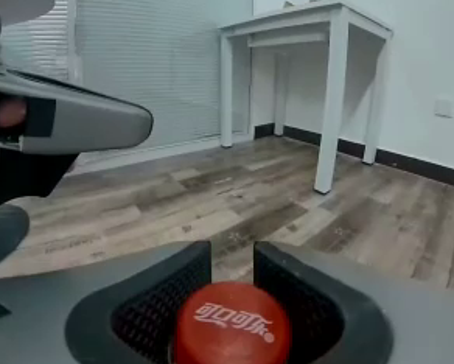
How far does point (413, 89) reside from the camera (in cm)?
93.1

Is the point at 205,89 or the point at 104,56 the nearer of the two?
the point at 104,56

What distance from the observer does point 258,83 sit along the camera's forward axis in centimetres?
151.7

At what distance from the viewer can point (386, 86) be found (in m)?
1.031

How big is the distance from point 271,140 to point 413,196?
0.993m

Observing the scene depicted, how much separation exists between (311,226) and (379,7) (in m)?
1.172

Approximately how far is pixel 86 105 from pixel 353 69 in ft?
4.701

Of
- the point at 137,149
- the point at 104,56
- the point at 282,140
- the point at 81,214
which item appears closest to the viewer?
the point at 81,214

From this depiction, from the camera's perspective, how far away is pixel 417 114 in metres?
0.959

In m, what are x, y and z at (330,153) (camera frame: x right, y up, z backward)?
(0.403, 0.101, -0.867)

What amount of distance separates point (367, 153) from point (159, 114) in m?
1.186

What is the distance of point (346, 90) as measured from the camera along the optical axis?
1.227m

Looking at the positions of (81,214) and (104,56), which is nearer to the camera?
(81,214)

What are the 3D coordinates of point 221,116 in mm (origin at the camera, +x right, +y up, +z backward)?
(-35, 409, -1421)

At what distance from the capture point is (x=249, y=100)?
60.36 inches

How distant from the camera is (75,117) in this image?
0.099 metres

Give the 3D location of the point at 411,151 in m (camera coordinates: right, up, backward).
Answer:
(0.976, 0.116, -1.052)

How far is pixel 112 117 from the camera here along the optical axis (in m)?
0.115

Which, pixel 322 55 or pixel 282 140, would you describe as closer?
pixel 322 55

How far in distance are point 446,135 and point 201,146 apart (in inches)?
53.63

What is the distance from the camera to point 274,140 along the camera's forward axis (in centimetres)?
165.5

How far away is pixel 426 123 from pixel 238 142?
3.730ft

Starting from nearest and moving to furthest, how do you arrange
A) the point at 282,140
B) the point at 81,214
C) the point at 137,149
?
1. the point at 81,214
2. the point at 137,149
3. the point at 282,140
